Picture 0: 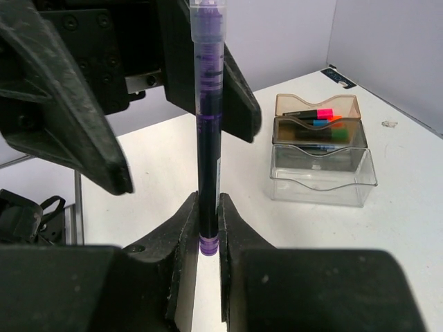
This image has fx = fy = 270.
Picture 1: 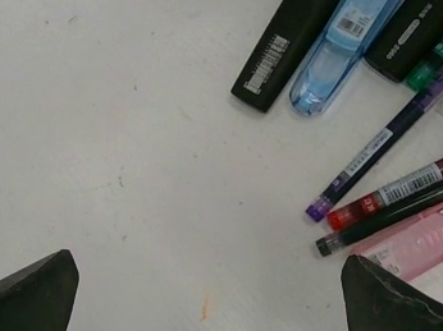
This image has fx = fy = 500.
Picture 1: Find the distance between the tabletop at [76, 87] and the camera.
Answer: approximately 0.317 m
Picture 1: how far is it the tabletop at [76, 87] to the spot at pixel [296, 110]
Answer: approximately 0.139 m
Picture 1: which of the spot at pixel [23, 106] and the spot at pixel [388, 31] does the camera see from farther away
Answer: the spot at pixel [23, 106]
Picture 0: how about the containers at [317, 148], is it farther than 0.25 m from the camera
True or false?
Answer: true
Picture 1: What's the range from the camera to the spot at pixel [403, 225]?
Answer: approximately 0.237 m
